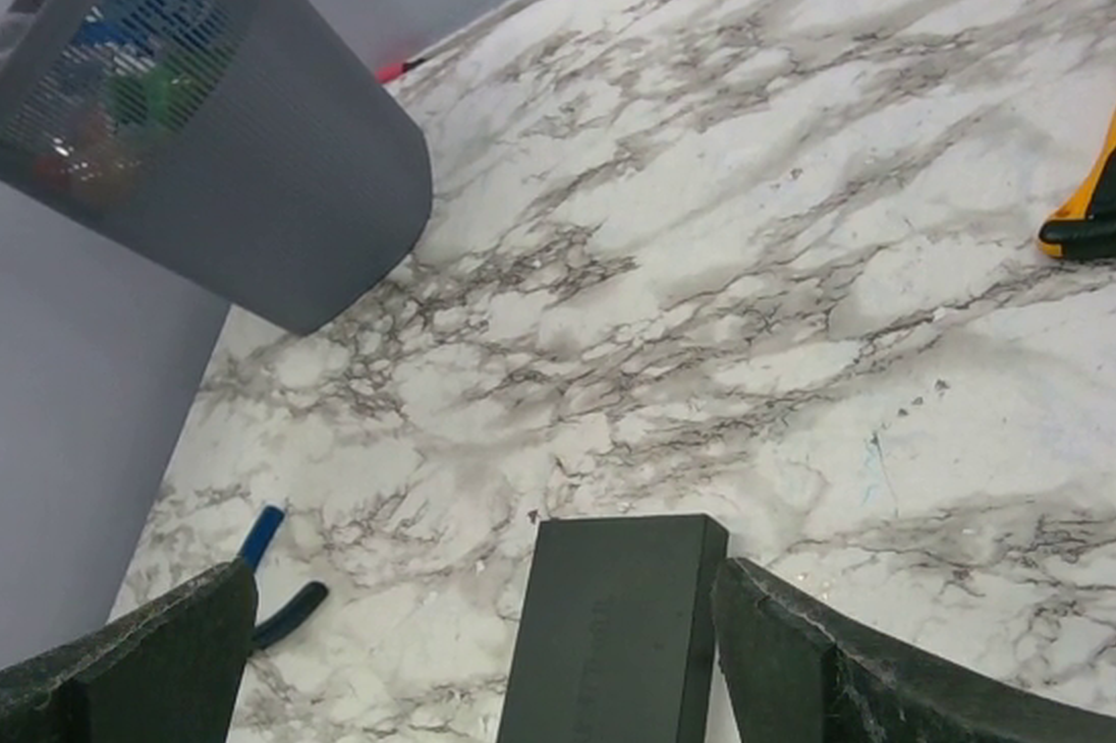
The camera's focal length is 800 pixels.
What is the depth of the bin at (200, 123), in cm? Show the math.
True size ≈ 30.0 cm
Edge pixels: (31, 25), (423, 224)
Size in pixels = √((423 − 31)² + (224 − 25)²) = 440 px
Distance = focal length × true size ÷ size in pixels = 800 × 30.0 ÷ 440 = 54.5 cm
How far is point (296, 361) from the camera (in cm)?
73.7
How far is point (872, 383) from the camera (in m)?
0.369
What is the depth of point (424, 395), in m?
0.588
